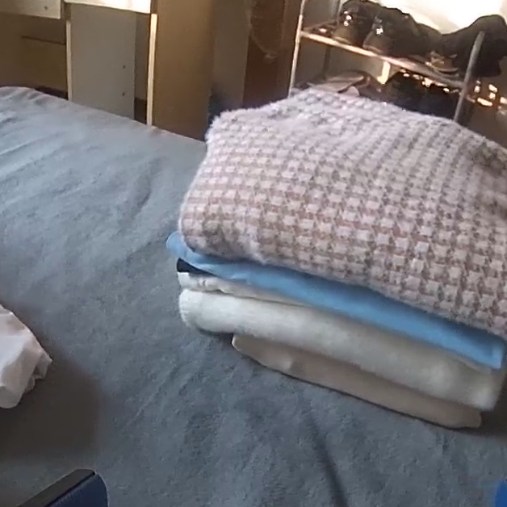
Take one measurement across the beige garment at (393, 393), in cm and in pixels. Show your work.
Actual span: about 21.7 cm
Edges: (232, 341), (480, 422)
Span in pixels = sqrt((480 - 232)^2 + (422 - 341)^2) = 261 px
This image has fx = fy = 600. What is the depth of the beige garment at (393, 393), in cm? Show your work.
Depth = focal length * actual span / span in pixels = 600 * 21.7 / 261 = 49.9 cm
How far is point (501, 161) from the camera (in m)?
0.477
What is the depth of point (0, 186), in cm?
66.4
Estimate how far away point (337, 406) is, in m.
0.492
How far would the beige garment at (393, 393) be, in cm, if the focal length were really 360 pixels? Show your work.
Depth = focal length * actual span / span in pixels = 360 * 21.7 / 261 = 29.9 cm
